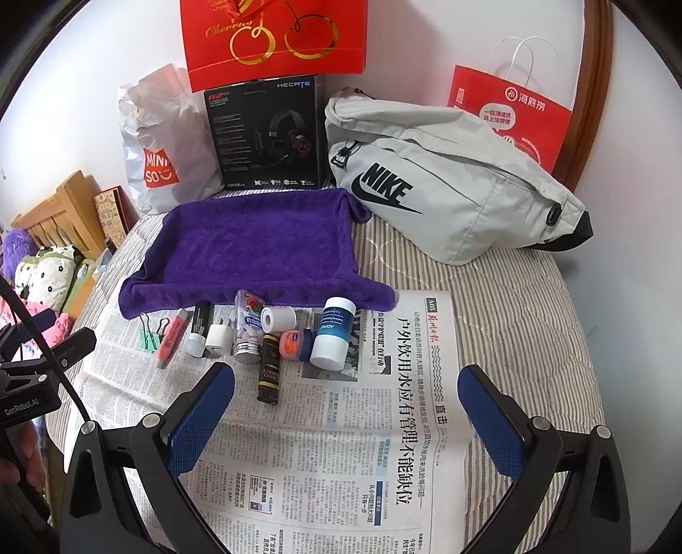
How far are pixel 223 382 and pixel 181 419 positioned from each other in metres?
0.030

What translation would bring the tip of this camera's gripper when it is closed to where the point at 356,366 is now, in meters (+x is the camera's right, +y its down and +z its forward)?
(0.010, 0.047, 0.149)

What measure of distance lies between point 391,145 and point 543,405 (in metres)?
0.426

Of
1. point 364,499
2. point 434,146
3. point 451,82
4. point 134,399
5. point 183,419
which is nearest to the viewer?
point 183,419

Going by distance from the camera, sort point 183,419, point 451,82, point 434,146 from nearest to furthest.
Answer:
point 183,419
point 434,146
point 451,82

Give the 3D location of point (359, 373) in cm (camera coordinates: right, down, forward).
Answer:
(1.4, 9.0, 27.3)

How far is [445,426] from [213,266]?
0.376 m

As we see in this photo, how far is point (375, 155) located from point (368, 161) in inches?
0.61

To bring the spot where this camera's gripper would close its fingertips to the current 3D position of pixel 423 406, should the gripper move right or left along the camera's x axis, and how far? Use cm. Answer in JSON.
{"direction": "right", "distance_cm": 7.8}

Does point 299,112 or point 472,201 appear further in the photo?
point 299,112

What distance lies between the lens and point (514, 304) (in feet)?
1.084

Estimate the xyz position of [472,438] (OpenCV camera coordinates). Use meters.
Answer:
(0.131, 0.155, 0.219)

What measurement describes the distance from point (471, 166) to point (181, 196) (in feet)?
1.723

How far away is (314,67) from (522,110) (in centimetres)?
35.8

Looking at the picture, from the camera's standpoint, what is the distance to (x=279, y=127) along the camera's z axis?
1.280 ft

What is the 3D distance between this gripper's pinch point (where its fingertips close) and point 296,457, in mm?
152

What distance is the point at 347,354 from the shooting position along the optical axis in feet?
0.946

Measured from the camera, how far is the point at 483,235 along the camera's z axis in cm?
30.5

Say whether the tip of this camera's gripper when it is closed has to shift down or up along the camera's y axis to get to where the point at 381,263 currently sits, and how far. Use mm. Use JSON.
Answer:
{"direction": "up", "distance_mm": 75}

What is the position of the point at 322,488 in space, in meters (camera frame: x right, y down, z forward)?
(-0.023, 0.185, 0.192)

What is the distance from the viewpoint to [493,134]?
0.848ft

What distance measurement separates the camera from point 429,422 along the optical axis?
228 millimetres

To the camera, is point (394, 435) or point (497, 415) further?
point (394, 435)

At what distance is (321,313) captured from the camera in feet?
1.050

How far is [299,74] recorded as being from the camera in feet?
1.010

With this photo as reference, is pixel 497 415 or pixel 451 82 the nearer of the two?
pixel 497 415

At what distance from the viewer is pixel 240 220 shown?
0.429 m
